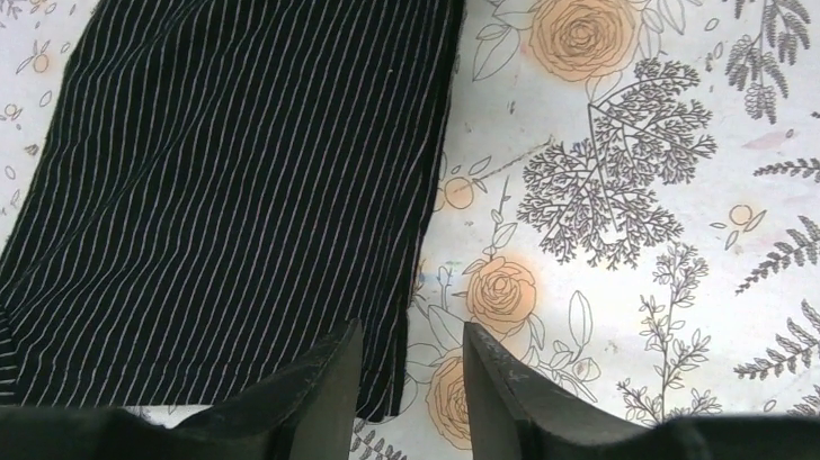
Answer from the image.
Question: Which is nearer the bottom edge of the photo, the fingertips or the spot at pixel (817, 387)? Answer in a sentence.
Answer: The spot at pixel (817, 387) is nearer the bottom of the photo than the fingertips.

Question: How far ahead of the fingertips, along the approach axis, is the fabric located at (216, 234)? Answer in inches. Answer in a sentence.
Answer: The along-axis distance from the fingertips to the fabric located at (216, 234) works out to 2.4 in.

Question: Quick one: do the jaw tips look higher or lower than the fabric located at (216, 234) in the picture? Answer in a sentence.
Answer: The jaw tips are lower in the picture.

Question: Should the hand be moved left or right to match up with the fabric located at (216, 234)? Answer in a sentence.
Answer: To grasp the fabric located at (216, 234), the jaws have to slide left.

